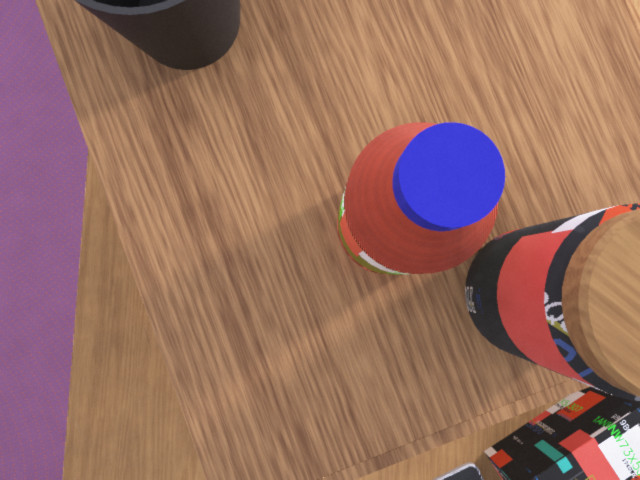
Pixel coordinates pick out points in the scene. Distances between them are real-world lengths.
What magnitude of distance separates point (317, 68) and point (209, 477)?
0.754 ft

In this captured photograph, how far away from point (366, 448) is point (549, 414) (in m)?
0.37

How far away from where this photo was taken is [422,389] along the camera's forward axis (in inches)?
10.85

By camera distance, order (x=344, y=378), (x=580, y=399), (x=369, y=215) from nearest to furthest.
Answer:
(x=369, y=215) < (x=344, y=378) < (x=580, y=399)

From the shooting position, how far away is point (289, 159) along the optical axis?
28.4 centimetres

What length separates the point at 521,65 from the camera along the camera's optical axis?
0.945 ft

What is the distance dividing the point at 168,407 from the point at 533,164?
0.46 m

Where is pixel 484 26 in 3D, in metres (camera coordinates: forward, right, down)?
(0.290, 0.093, -0.120)

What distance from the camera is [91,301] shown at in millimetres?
575

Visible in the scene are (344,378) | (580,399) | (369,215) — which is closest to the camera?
(369,215)

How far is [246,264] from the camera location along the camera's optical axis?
0.28m

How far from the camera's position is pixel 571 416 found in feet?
1.72

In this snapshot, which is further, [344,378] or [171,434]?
[171,434]

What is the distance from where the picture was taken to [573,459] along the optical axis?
467 millimetres

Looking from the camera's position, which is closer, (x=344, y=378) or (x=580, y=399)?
(x=344, y=378)

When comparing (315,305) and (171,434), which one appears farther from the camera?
(171,434)

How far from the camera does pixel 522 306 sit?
196 millimetres

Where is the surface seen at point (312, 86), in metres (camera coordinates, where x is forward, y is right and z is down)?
(0.287, -0.004, -0.086)

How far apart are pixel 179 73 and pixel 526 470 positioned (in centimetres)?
45.8

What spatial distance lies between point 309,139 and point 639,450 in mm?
428

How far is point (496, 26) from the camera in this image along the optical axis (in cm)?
29.0

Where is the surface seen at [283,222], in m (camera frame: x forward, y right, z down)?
(0.282, -0.020, -0.010)
